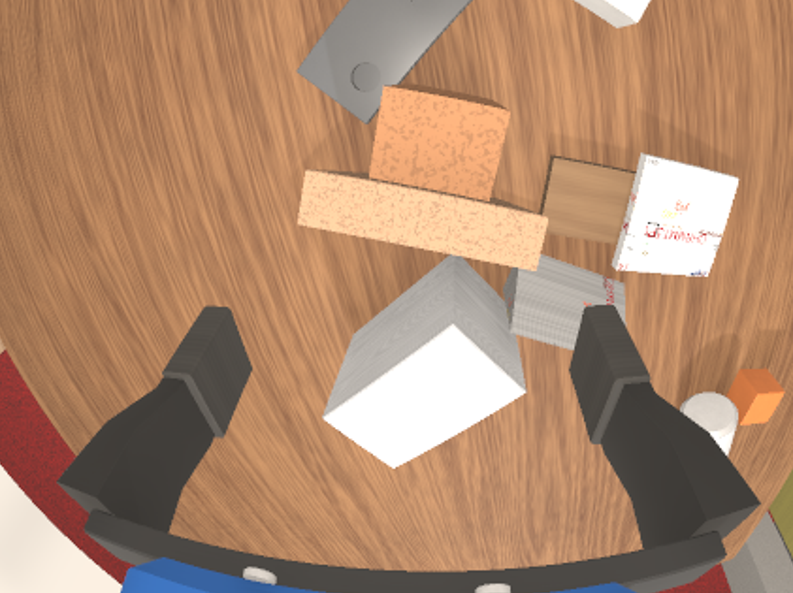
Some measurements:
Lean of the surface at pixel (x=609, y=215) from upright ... 90 deg
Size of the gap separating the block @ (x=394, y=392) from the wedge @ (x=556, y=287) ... 0.2 in
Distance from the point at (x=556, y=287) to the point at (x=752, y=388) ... 8.2 in
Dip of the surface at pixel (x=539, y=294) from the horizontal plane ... 59 deg
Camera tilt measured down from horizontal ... 60 deg
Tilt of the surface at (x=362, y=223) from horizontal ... 13 deg
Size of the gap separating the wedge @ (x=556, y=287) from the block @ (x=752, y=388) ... 6.1 in
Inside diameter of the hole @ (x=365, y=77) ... 0.7 in
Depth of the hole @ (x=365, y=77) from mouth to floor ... 0.2 in
